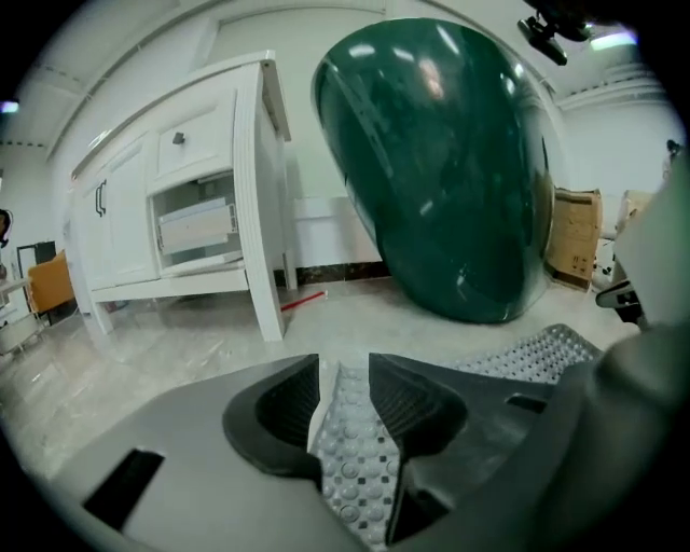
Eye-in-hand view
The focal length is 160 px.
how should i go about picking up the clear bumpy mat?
pinch it by a free edge and lift slowly, since it looks thin and flexible.
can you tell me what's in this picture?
it's a fisheye view past a gripper's dark jaws, showing a white cabinet, a big glossy green tub-like object standing up, a clear bumpy mat on a shiny floor and some cardboard in the background.
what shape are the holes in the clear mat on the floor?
the small holes in the mat look roughly square.
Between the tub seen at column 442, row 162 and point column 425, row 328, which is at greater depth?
point column 425, row 328
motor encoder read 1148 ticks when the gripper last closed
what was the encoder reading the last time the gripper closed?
it read 1148 ticks.
